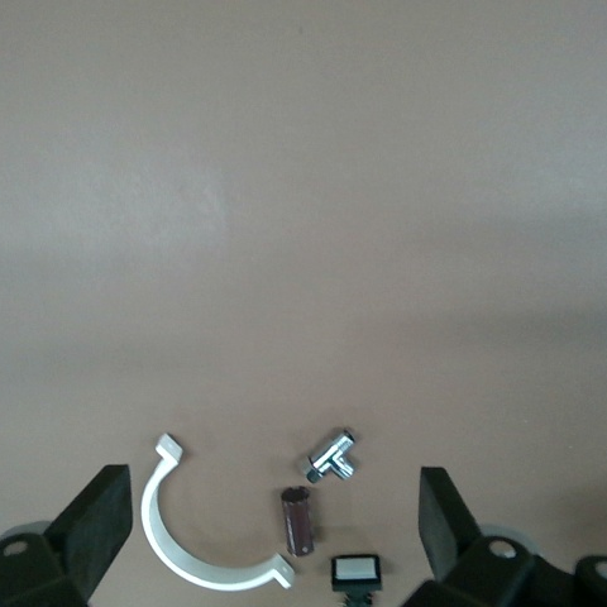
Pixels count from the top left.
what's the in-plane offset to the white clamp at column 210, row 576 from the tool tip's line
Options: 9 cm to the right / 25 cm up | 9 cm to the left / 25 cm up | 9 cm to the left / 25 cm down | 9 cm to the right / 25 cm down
9 cm to the left / 25 cm down
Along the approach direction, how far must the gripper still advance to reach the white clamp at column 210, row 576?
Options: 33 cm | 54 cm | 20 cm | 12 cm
33 cm
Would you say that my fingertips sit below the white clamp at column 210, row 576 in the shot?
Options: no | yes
no
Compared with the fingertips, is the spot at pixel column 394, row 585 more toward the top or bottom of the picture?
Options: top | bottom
bottom
